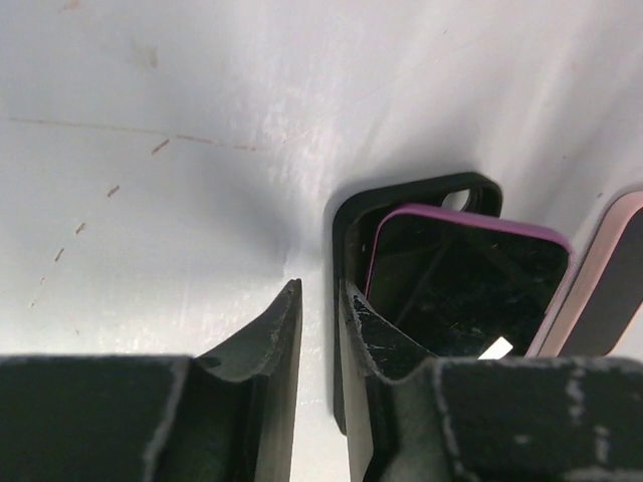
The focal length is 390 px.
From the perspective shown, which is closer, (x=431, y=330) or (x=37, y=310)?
(x=37, y=310)

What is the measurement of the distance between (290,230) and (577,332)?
0.766ft

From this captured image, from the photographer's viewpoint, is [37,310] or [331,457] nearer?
[37,310]

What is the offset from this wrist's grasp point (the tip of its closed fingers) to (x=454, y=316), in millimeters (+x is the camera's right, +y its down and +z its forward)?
(61, 16, 21)

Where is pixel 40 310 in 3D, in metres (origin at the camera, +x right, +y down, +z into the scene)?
(-0.089, 0.023, 0.123)

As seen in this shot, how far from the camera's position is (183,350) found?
15.4 cm

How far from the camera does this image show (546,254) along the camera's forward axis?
152 mm

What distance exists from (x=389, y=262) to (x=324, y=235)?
29 mm

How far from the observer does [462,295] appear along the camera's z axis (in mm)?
166

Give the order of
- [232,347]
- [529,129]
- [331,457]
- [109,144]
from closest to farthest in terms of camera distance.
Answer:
[232,347] < [109,144] < [529,129] < [331,457]

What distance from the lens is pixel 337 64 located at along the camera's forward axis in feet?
0.398

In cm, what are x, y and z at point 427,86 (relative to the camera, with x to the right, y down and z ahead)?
(3.8, -5.4, 13.8)

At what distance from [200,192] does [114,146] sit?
2.7 cm

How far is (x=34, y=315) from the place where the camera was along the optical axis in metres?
0.123

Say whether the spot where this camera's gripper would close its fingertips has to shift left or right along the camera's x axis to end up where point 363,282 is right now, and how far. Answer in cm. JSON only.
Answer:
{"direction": "right", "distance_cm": 1.9}

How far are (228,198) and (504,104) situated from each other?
0.375 feet

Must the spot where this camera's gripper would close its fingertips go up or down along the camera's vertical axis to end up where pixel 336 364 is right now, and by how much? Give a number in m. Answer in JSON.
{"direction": "down", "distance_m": 0.043}

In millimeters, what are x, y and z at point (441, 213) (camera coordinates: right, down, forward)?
(47, -10, 151)

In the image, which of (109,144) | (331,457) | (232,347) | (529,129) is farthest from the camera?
(331,457)

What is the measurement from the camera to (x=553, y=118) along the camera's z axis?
0.552ft

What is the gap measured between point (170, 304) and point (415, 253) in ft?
0.313

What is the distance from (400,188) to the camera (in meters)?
0.152

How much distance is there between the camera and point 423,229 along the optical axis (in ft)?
0.499

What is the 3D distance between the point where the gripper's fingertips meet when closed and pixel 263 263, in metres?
0.022

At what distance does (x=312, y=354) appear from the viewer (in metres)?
0.185

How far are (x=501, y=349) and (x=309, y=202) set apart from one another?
113mm

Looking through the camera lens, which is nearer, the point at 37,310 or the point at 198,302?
the point at 37,310
